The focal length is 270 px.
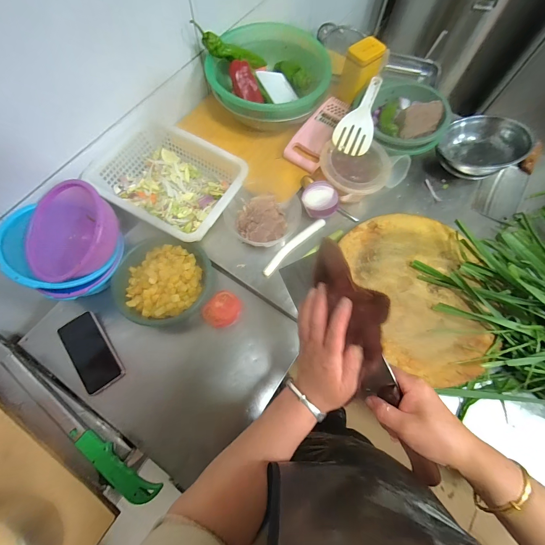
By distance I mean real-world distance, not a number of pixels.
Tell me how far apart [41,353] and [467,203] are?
3.618 ft

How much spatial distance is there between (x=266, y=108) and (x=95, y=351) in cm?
69.7

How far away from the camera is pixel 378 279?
1.867 ft

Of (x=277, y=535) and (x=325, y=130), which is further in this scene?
(x=325, y=130)

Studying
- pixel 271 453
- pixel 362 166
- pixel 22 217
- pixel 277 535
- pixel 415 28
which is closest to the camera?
pixel 277 535

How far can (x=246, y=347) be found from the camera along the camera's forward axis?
0.591 m

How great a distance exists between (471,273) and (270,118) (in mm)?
603

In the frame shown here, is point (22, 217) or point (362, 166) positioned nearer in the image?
point (22, 217)

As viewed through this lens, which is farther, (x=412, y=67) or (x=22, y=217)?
(x=412, y=67)

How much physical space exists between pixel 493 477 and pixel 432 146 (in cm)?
71.0

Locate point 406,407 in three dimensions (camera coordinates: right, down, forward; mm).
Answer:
(145, 145, 291)

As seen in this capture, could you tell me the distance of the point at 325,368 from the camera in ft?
1.041

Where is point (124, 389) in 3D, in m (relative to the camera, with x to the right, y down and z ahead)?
(-0.305, 0.242, 0.557)

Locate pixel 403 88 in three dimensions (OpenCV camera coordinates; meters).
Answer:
(0.360, -0.507, 0.742)

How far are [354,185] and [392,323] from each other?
12.85 inches

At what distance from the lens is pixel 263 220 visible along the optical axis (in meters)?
0.625

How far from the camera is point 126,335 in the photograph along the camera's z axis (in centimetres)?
59.7

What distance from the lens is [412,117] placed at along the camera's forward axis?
0.651 meters

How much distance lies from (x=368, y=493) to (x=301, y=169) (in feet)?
2.129

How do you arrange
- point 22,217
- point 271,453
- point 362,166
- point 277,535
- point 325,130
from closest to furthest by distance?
point 277,535, point 271,453, point 22,217, point 362,166, point 325,130

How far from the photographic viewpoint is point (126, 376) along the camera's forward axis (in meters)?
0.564

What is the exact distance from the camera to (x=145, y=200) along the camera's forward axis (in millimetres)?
647

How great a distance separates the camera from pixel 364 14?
1.518 m
